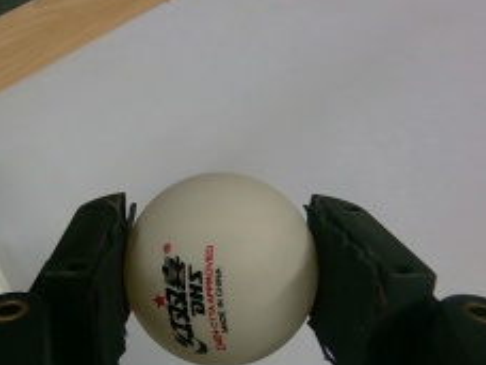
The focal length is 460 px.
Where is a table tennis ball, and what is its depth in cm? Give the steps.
Location: (220, 255)
Endpoints: (124, 270), (316, 270)
Span in the image = 316 - 124 = 192 px
True span ~ 3.8 cm
Depth = focal length * true span / span in the image = 460 * 3.8 / 192 = 9.1 cm
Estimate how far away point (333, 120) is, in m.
0.33
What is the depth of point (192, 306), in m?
0.08
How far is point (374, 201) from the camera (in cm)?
30.4
